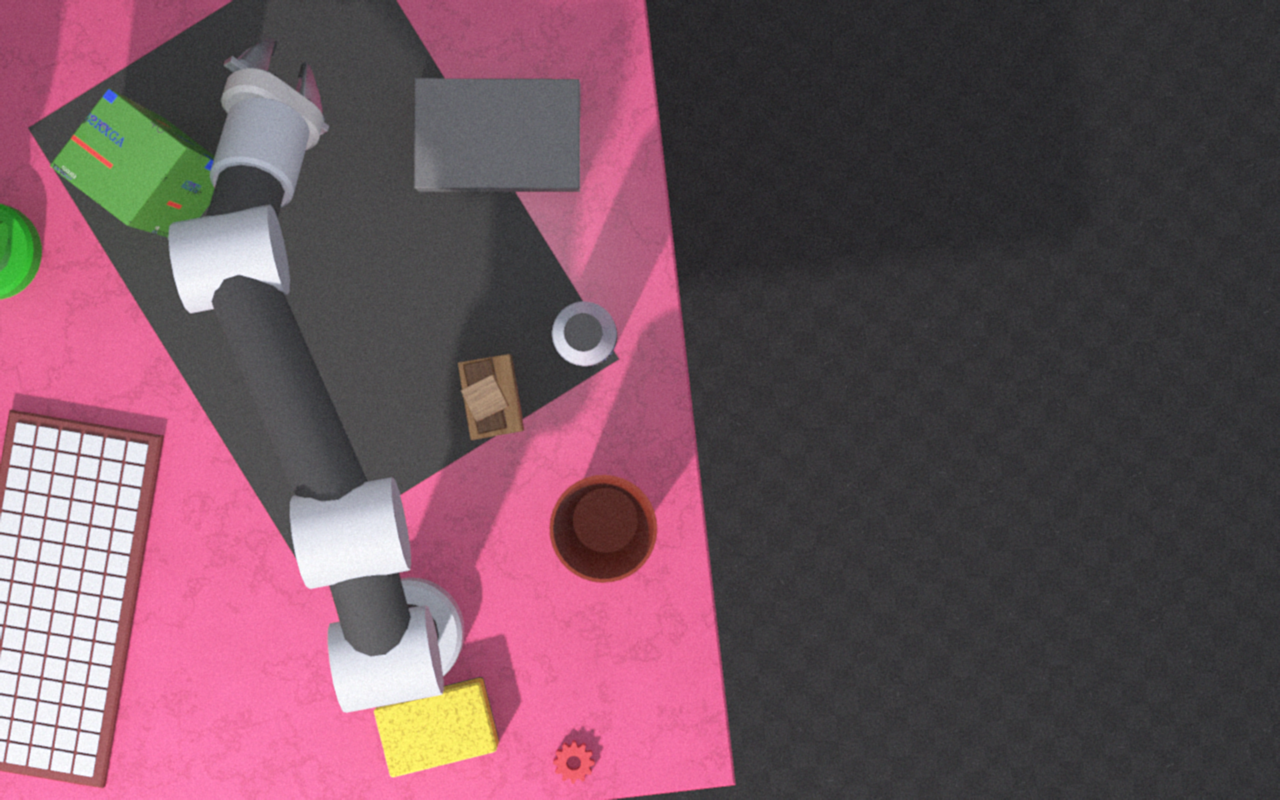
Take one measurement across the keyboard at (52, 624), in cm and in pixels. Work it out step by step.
Actual size ≈ 30.0 cm
Endpoints: (28, 775), (86, 422)
Size in pixels = √((86 − 28)² + (775 − 422)²) = 358 px
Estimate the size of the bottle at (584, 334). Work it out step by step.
Actual size ≈ 5.1 cm
Endpoints: (553, 334), (617, 334)
Size in pixels = 617 − 553 = 64 px
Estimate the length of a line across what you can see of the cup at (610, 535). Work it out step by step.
Actual size ≈ 8.9 cm
Endpoints: (565, 490), (641, 566)
Size in pixels = √((641 − 565)² + (566 − 490)²) = 107 px
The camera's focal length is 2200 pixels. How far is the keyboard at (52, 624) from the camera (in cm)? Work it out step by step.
Distance from the camera = focal length × actual size / size in pixels = 2200 × 30.0 / 358 = 184.4 cm
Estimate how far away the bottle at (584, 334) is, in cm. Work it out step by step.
Distance from the camera = focal length × actual size / size in pixels = 2200 × 5.1 / 64 = 175.3 cm
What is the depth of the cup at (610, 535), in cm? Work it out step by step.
Distance from the camera = focal length × actual size / size in pixels = 2200 × 8.9 / 107 = 183.0 cm
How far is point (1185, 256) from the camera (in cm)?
248.0
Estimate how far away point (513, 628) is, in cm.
186.2
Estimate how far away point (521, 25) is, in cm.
185.6
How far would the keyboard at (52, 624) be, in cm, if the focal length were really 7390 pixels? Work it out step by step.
Distance from the camera = focal length × actual size / size in pixels = 7390 × 30.0 / 358 = 619.3 cm
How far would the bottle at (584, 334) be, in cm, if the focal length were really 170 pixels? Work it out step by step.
Distance from the camera = focal length × actual size / size in pixels = 170 × 5.1 / 64 = 13.5 cm
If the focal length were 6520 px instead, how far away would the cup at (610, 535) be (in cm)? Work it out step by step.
Distance from the camera = focal length × actual size / size in pixels = 6520 × 8.9 / 107 = 542.3 cm
